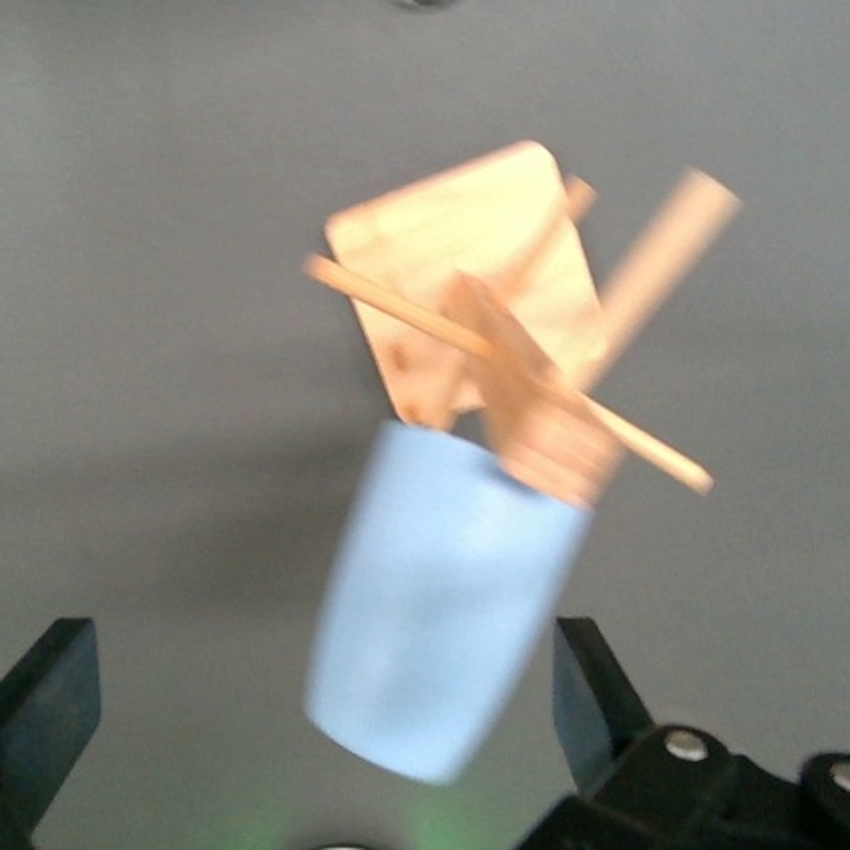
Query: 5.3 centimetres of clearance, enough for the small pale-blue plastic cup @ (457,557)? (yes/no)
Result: no
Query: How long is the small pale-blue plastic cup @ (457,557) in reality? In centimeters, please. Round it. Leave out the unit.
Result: 11
